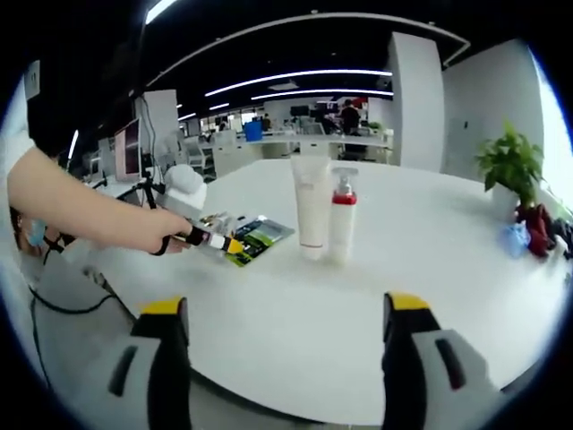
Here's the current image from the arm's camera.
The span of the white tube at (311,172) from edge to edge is 50 millimetres.
